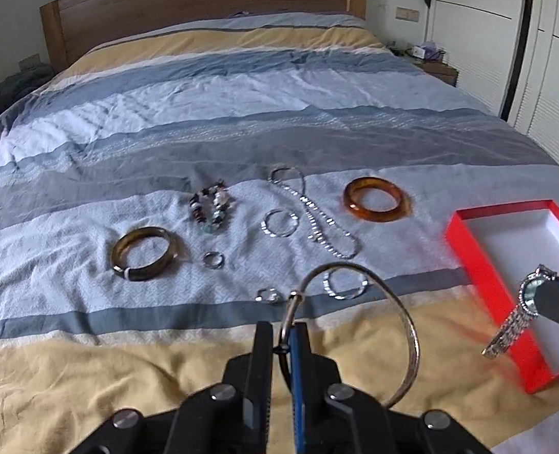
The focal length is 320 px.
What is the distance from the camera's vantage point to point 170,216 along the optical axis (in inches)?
14.14

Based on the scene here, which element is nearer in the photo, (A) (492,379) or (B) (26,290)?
(A) (492,379)

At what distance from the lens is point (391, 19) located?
5.222ft

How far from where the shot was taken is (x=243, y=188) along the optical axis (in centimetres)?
39.5

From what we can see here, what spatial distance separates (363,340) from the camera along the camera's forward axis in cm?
24.2

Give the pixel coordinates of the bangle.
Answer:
(400, 313)

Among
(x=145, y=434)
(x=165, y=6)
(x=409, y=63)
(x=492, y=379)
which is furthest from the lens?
(x=165, y=6)

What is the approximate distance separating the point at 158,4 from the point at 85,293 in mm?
1677

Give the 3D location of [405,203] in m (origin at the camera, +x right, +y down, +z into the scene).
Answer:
(0.154, -0.030, 0.365)

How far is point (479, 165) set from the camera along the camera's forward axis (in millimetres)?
439

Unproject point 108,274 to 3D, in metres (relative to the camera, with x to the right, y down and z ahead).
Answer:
(-0.176, 0.046, 0.288)

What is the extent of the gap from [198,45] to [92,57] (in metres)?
0.519

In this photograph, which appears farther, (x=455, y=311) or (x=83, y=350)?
(x=455, y=311)

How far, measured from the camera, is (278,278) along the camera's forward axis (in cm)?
29.4

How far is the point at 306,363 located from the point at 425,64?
1.874 meters

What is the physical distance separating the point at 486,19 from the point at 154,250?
1.835 metres

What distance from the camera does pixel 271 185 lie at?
0.398 meters

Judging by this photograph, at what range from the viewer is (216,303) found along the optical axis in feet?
0.884
